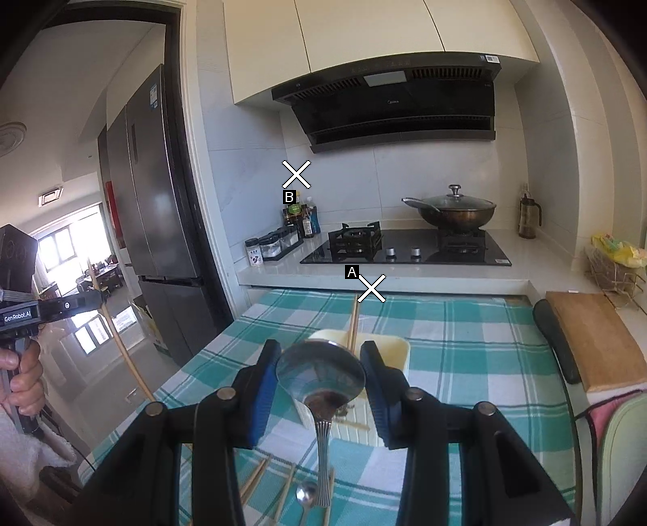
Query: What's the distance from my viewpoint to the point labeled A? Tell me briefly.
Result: Estimated at 74.5 centimeters.
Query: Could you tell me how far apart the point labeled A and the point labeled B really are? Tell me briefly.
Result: Around 86.9 centimeters, point to point.
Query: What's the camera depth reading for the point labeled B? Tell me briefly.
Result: It's 129.2 centimeters away.
